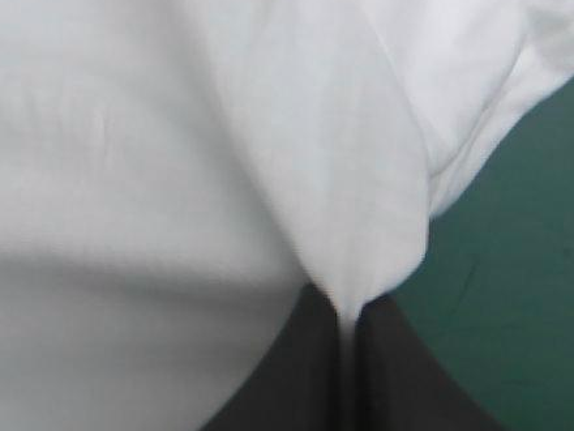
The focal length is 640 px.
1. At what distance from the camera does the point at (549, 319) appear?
approximately 255 mm
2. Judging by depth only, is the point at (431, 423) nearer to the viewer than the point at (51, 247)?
yes
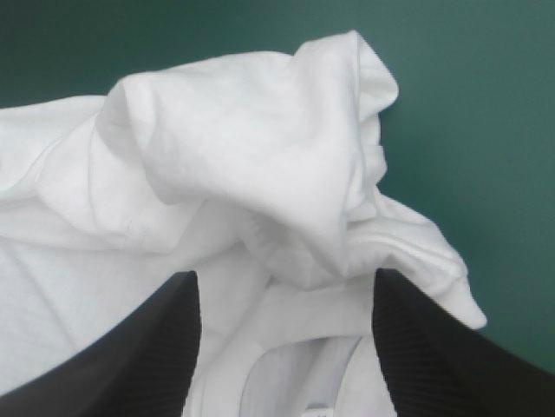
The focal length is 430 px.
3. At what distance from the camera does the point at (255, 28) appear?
approximately 184 mm
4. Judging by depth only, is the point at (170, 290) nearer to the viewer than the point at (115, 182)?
yes
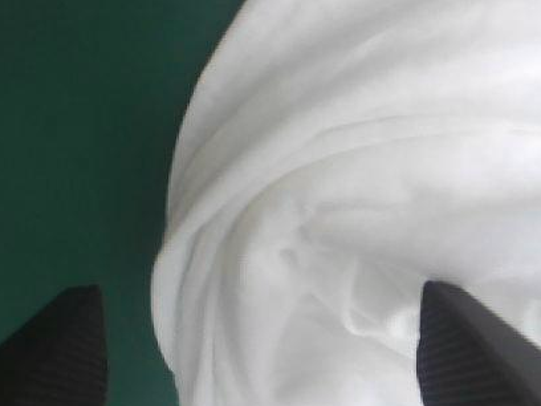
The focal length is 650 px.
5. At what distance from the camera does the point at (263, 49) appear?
approximately 140 mm
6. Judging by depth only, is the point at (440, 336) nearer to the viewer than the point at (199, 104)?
yes
